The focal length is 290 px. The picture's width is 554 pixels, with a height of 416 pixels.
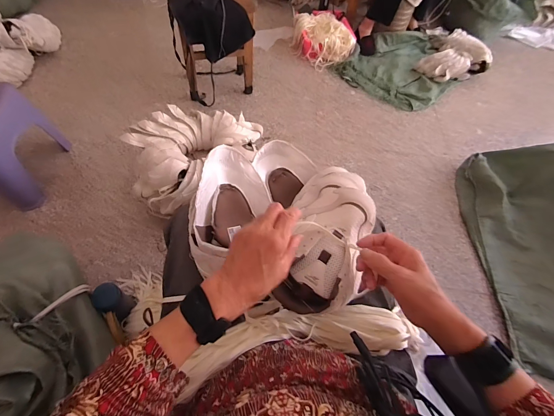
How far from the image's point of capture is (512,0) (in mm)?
1702

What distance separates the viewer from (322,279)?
0.449 m

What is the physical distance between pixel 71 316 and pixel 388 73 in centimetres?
172.2

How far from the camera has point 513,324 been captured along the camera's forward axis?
981 millimetres

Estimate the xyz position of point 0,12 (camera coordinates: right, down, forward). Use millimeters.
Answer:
(-1434, -1011, 1335)

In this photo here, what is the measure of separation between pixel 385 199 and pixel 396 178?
13.4 centimetres

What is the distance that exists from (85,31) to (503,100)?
234.3 centimetres

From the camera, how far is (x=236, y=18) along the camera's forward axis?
1.078 meters

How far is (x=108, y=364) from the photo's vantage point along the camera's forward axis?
0.290 m

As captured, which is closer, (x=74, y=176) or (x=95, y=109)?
(x=74, y=176)

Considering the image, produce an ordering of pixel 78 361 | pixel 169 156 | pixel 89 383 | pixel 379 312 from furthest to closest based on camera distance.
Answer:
pixel 169 156
pixel 78 361
pixel 379 312
pixel 89 383

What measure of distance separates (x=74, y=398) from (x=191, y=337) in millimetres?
114

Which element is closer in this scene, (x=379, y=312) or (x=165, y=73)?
(x=379, y=312)

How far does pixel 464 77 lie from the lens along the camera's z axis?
162.6 cm

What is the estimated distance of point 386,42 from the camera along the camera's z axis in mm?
1716

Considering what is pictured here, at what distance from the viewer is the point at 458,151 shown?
1.380m

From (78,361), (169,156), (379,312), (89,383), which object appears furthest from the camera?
(169,156)

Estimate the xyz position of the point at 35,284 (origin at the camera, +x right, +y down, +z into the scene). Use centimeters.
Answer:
(-52.9, 16.5, 60.8)

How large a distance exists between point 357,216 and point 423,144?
1.100 metres

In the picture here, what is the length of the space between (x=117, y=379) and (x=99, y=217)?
89.9 centimetres

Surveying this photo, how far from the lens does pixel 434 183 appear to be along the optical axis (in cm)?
127.9

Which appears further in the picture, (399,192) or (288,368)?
(399,192)

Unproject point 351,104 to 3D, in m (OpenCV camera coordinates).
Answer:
(0.369, -0.525, 1.470)
